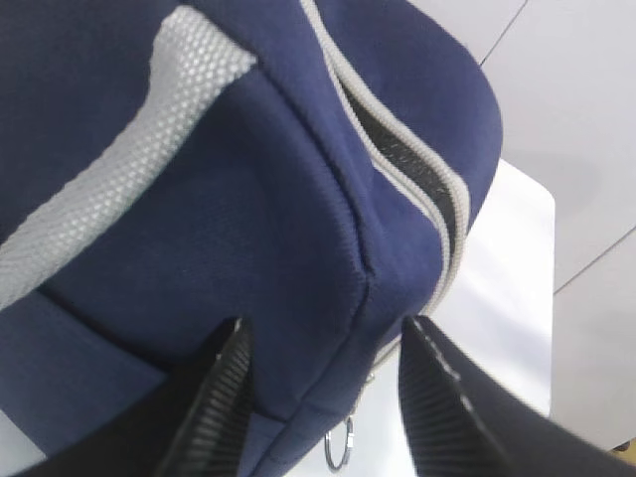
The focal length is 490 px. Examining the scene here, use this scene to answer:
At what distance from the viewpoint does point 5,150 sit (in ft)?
0.469

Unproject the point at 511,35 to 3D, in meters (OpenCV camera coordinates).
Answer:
(0.301, -0.292, 0.767)

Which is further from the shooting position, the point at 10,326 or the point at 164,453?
the point at 10,326

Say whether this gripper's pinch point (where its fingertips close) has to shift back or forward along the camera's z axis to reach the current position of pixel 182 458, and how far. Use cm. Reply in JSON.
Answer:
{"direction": "back", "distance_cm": 5.6}

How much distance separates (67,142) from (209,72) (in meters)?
0.053

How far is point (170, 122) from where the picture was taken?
0.367ft

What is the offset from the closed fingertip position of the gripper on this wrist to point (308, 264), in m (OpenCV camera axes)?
(-0.005, -0.021, 0.001)

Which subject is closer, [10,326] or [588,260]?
[10,326]

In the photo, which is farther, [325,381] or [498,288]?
[498,288]

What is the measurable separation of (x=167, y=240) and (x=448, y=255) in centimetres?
8.9

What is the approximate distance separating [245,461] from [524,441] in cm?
13.5

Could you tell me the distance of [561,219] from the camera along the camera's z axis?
0.917 metres

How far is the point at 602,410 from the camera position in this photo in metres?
1.146

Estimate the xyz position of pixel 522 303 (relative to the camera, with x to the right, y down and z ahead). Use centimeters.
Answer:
(19.9, 7.9, 48.0)

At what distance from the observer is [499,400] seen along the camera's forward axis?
8.0cm

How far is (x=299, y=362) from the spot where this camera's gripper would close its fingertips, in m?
0.022

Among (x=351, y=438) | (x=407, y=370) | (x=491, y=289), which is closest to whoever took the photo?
(x=407, y=370)

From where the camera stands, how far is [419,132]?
0.175m

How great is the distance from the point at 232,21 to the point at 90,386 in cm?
14.3

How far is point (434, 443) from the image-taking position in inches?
3.59

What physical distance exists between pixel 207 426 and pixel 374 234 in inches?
2.21

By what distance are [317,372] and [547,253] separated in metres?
0.508

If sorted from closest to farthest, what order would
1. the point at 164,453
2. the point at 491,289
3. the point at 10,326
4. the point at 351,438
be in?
the point at 164,453 → the point at 10,326 → the point at 351,438 → the point at 491,289

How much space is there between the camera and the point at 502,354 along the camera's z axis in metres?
0.415

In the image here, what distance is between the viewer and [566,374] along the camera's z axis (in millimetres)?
1121

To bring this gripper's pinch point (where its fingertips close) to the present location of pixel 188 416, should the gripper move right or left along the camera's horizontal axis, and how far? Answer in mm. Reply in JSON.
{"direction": "left", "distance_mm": 22}

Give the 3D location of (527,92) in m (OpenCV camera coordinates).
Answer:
(0.342, -0.213, 0.806)
